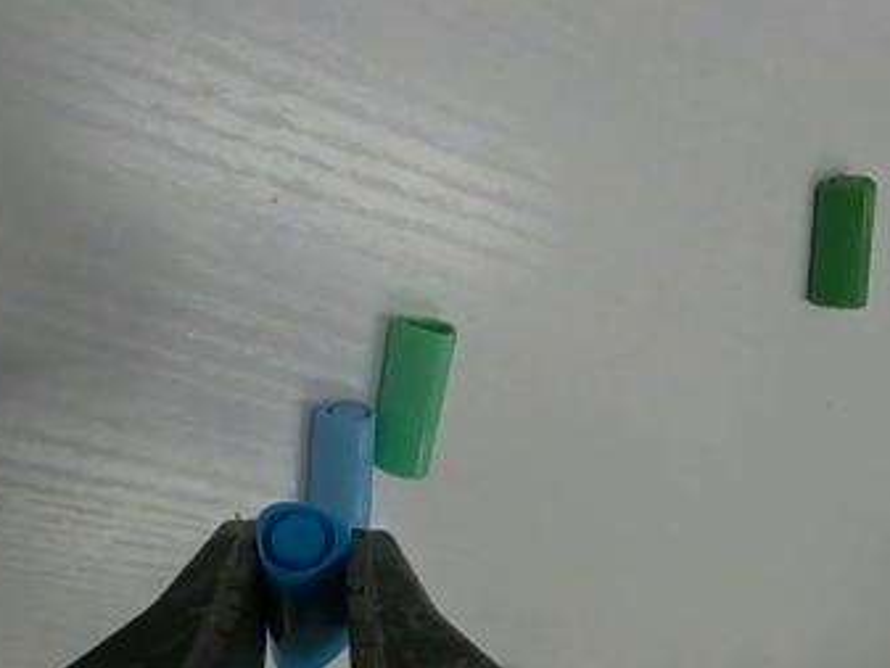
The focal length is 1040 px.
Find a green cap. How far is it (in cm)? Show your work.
Position in the image: (421, 344)
Edge pixels: (394, 473), (425, 320)
Apparent size = √((425 - 394)² + (473 - 320)²) = 156 px
Physical size ≈ 3.1 cm
Depth = focal length · physical size / apparent size = 1040 · 3.1 / 156 = 20.7 cm
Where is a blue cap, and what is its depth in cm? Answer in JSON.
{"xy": [302, 542], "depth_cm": 13.3}
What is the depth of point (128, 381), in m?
0.179
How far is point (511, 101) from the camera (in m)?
0.194
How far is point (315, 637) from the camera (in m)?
0.138
